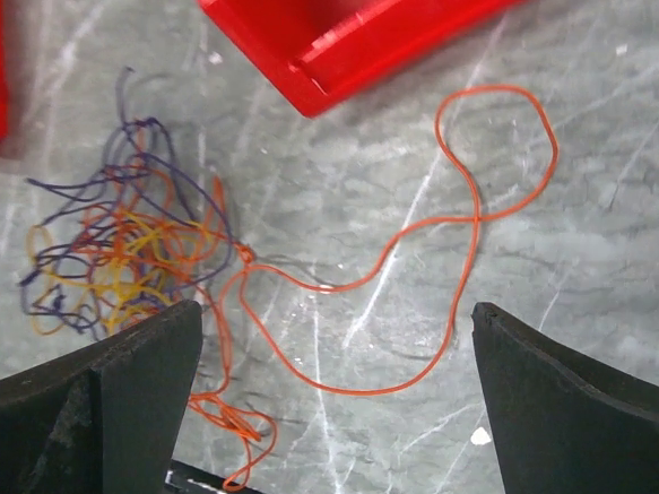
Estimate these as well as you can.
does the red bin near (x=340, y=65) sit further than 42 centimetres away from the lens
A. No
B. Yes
A.
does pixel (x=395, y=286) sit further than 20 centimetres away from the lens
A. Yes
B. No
A.
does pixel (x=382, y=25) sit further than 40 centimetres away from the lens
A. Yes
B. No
B.
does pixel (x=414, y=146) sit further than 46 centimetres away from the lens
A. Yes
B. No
B.
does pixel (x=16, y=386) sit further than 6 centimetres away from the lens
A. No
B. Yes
B.
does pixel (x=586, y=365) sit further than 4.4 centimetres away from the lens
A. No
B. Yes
B.
